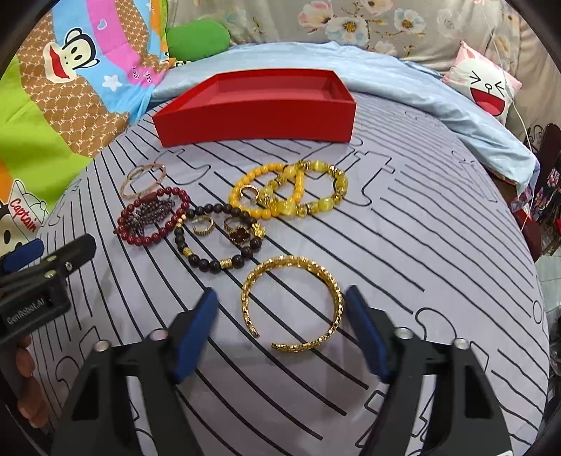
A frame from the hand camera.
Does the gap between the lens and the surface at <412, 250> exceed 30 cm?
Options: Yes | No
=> No
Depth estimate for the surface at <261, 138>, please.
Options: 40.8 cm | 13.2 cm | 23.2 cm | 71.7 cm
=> 23.2 cm
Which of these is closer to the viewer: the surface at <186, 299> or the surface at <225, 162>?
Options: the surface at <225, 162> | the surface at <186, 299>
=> the surface at <186, 299>
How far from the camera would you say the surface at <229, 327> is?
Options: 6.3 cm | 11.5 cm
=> 11.5 cm
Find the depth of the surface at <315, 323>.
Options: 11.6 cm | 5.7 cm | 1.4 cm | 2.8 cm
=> 11.6 cm
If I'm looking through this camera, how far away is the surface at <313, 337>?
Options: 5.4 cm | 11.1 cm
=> 11.1 cm
